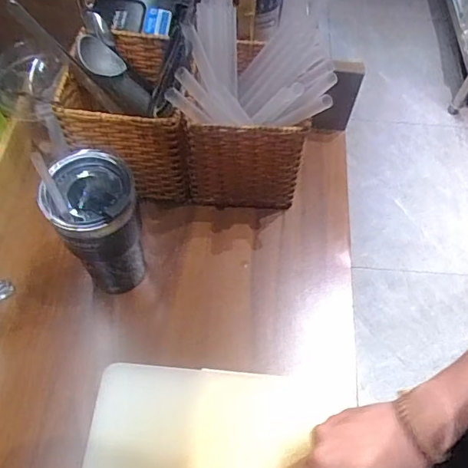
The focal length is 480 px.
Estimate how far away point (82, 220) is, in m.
0.431
